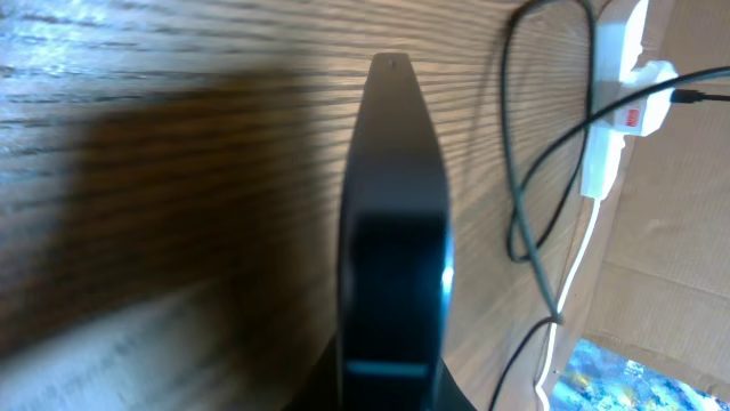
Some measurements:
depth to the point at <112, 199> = 7.5 centimeters.
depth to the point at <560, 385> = 95.3 centimeters.
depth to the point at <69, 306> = 7.4 centimeters.
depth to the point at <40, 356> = 7.3 centimeters.
